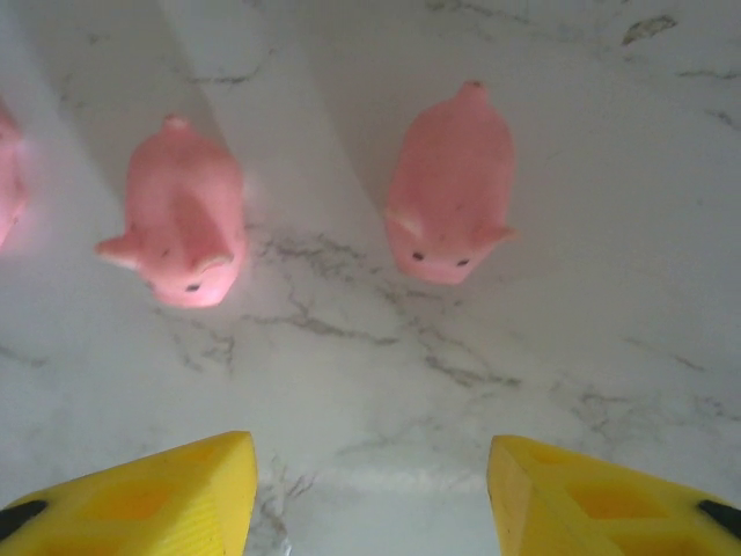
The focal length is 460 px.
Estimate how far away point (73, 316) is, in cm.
14.1
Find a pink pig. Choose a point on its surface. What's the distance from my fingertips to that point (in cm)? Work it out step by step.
Where the fingertips would meet: at (373, 457), depth ≈ 9.3 cm
Pink pig: at (454, 176), depth ≈ 10.7 cm
Ahead = object depth − fingertip depth = 10.7 − 9.3 = 1.4 cm
Right of the fingertips ≈ 1.9 cm
Down from the fingertips ≈ -6.1 cm
Straight-line distance = √(ahead² + right² + down²) = √(1.4² + 1.9² + (-6.1)²) = 6.5 cm
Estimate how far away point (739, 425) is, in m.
0.14
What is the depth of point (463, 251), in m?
0.11
